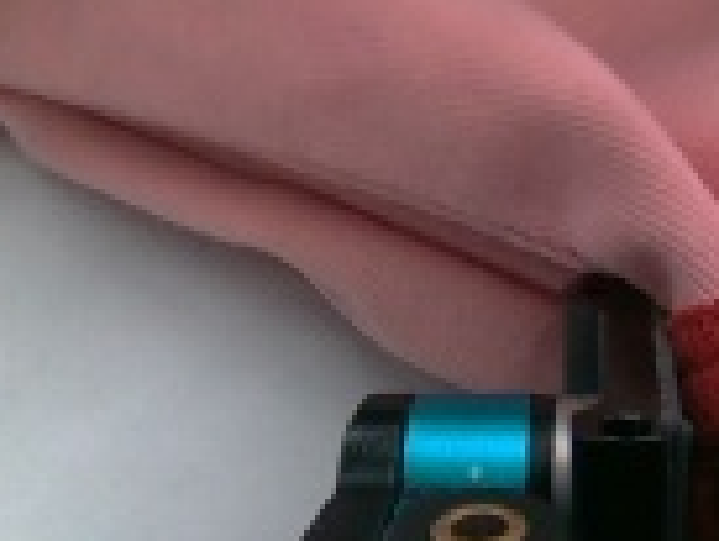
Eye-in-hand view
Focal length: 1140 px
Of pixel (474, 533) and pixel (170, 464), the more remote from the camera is pixel (170, 464).
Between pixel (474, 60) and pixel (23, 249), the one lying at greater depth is pixel (23, 249).
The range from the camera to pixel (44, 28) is 0.13 metres.
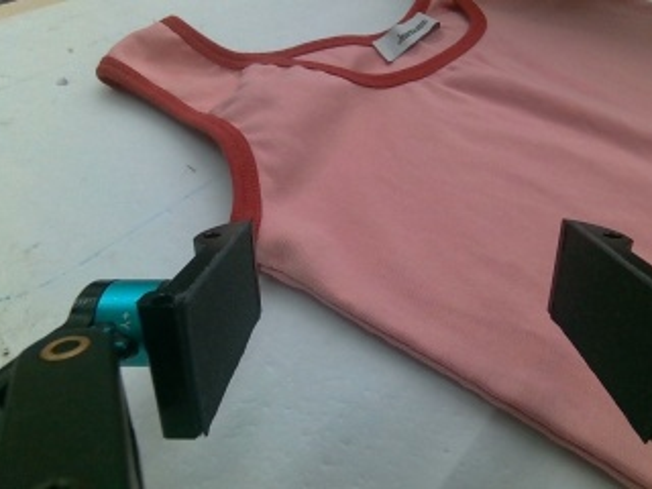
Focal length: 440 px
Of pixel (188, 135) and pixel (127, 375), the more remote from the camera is pixel (188, 135).
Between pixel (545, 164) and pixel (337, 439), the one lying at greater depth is pixel (545, 164).
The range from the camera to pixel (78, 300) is 0.08 metres.
